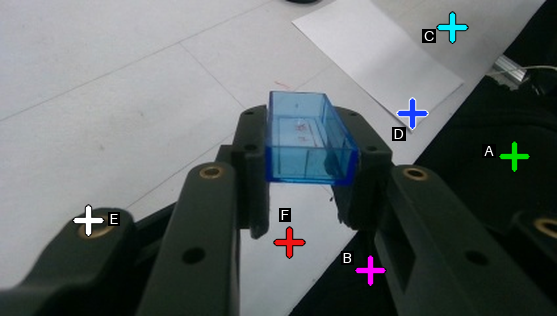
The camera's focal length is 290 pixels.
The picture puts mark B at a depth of 9.7 in.
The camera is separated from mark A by 9.8 in.
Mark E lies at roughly 2.4 in from the camera.
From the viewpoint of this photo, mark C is 12.9 in away.
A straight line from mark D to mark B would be 5.6 in long.
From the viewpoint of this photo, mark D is 9.8 in away.
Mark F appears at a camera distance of 7.0 in.
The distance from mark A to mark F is 8.6 in.
